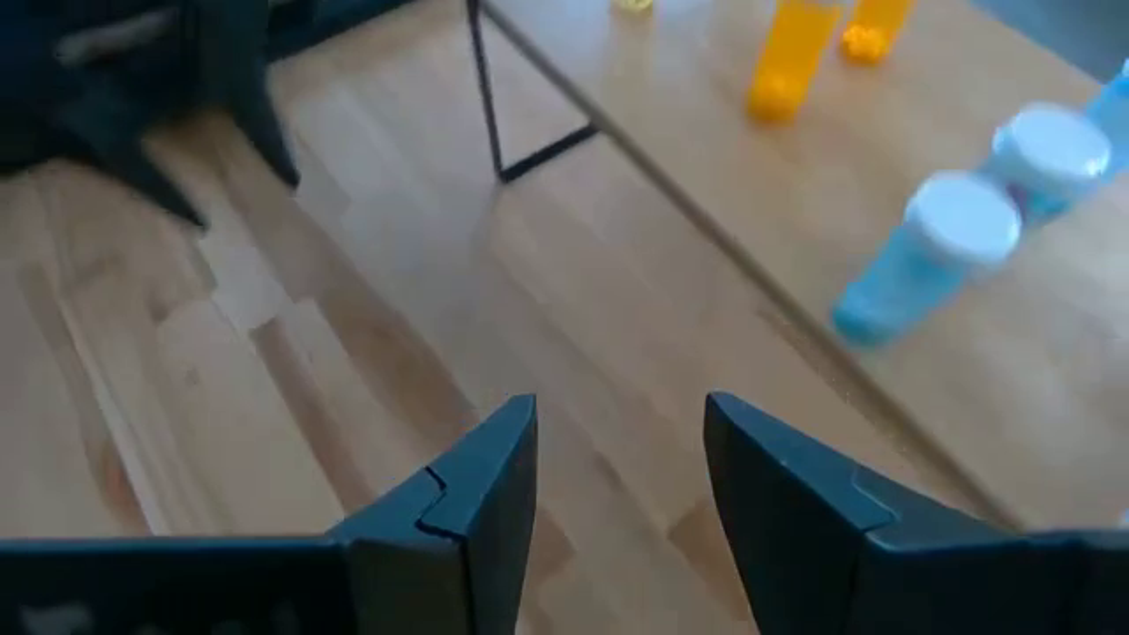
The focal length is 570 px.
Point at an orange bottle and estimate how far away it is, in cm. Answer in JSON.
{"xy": [770, 103], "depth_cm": 23.7}
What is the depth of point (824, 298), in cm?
20.5
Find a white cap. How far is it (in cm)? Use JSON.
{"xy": [962, 214], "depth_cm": 14.7}
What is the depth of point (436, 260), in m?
0.381
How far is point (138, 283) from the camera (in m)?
0.370
